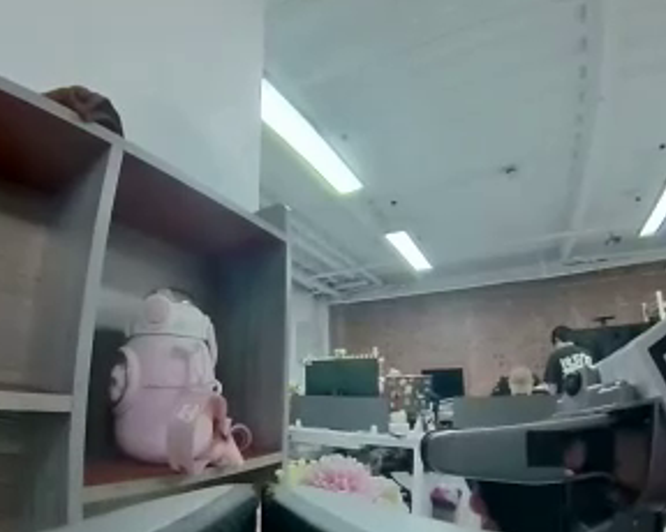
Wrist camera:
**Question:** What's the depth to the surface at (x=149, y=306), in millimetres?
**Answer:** around 320mm

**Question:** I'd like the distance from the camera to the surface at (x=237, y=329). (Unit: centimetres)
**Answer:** around 48cm

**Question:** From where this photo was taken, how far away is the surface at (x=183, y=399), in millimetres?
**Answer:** around 284mm

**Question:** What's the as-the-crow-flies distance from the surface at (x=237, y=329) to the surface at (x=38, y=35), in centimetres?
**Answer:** around 48cm

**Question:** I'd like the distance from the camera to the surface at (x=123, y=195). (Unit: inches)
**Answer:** around 13in

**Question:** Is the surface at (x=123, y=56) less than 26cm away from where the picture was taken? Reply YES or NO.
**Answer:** NO

